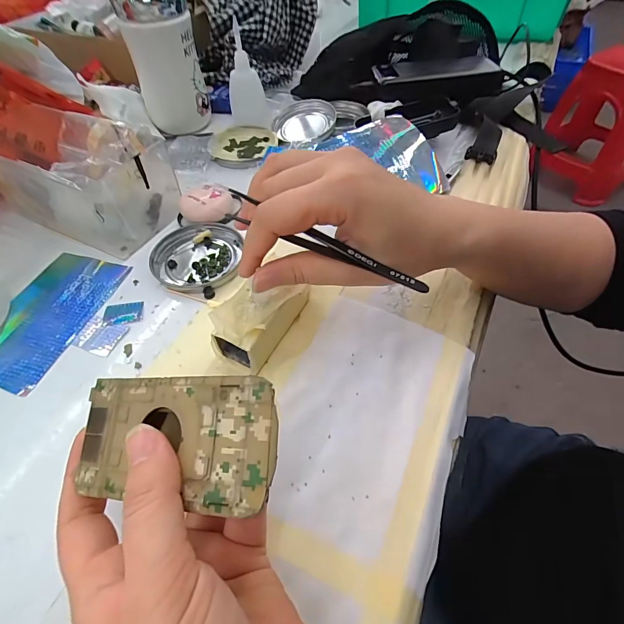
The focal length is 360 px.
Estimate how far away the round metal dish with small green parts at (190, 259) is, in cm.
31.6
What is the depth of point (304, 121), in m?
0.427
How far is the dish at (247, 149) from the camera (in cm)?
42.9
